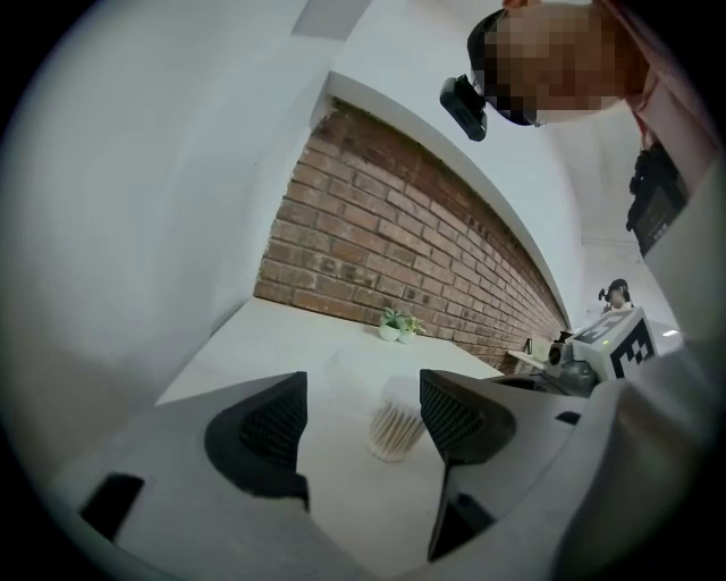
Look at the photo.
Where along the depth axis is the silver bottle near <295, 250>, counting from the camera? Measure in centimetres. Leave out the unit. no silver bottle in this image
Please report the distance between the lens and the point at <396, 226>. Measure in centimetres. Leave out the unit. 55.8
